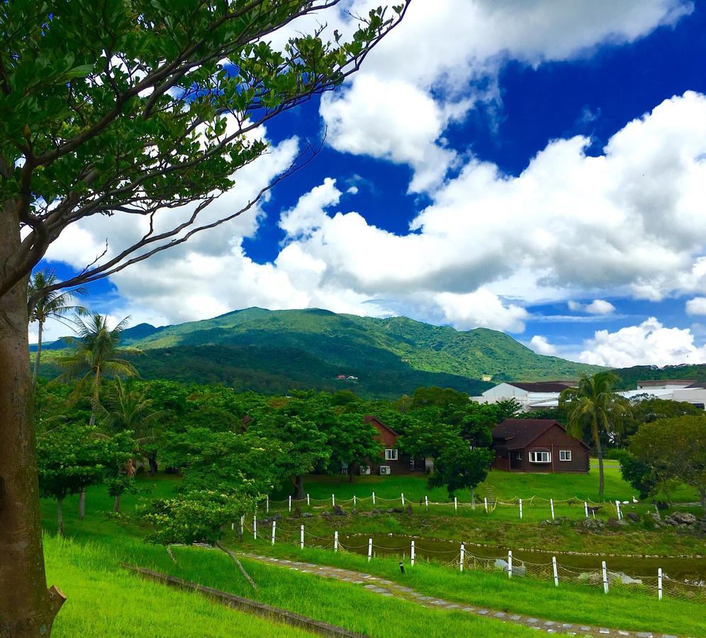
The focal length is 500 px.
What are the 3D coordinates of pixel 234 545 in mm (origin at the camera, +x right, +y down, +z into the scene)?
(-6252, 11925, 26266)

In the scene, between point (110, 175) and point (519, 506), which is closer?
point (110, 175)

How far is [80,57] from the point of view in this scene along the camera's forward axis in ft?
15.9

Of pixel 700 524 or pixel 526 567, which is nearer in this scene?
pixel 526 567

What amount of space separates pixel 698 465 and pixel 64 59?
40.3 m

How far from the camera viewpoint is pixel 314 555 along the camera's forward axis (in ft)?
75.2

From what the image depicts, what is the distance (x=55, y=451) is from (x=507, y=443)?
4958cm

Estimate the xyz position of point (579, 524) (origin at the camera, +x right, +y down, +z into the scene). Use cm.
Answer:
(1464, 1327, 3225)

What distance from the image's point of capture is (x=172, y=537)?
49.7 ft

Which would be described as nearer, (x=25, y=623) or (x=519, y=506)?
(x=25, y=623)

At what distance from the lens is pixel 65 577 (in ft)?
42.9

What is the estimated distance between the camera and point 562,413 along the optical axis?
75.1 m

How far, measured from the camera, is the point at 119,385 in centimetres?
3962

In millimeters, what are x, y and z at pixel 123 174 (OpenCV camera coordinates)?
(-3223, -2038, 7012)

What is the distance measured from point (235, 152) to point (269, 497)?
126ft

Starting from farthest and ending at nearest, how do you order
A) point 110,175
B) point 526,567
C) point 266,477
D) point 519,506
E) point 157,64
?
point 519,506 → point 266,477 → point 526,567 → point 110,175 → point 157,64

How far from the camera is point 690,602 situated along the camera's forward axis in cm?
1742

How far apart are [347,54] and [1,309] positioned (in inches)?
221

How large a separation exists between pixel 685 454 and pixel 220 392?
46.1 meters

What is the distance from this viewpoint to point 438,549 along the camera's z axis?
91.3ft

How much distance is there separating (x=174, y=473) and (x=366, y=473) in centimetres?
1944

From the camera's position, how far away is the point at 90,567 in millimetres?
15055

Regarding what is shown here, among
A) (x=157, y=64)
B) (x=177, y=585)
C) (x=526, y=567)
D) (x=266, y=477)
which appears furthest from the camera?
(x=266, y=477)
